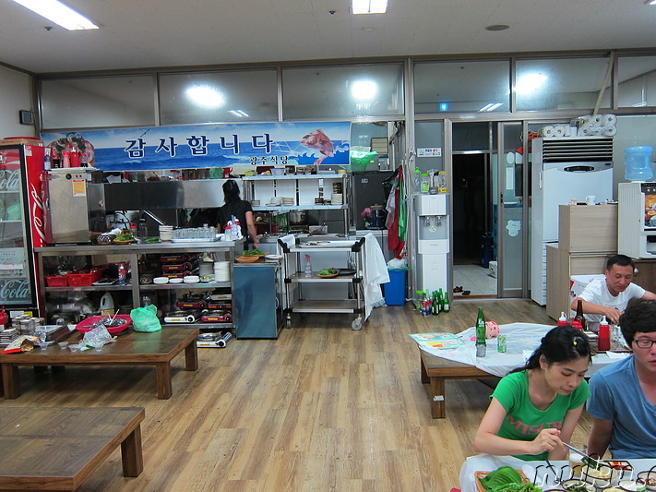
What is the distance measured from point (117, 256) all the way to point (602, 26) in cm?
604

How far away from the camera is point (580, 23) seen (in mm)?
5804

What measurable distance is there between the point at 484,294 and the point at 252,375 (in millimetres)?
4181

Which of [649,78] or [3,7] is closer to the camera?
[3,7]

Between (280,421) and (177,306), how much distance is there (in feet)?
9.33

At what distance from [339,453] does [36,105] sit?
668 cm

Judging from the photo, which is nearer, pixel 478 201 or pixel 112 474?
pixel 112 474

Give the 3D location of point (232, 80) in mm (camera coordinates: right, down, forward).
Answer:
(-1295, -2250, 7336)

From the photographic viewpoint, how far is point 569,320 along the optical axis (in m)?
3.84

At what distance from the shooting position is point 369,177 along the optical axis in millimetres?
7993

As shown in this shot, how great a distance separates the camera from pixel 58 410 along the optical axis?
10.3 feet

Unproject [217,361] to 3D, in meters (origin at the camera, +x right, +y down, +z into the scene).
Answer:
(-1.04, 1.09, 5.07)

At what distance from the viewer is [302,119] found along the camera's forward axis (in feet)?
23.8

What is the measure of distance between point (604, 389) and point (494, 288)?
20.5 feet

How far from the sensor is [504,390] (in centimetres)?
212

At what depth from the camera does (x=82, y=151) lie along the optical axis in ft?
24.3

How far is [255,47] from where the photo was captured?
6482 mm

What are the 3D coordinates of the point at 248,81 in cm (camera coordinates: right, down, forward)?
(-108, -223, 732)

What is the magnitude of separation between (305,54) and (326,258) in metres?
2.60

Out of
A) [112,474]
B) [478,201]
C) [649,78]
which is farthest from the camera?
[478,201]

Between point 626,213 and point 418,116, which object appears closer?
point 626,213

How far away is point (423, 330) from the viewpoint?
19.4ft

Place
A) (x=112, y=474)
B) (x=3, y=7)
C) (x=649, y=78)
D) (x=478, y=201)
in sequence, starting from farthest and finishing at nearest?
(x=478, y=201) → (x=649, y=78) → (x=3, y=7) → (x=112, y=474)
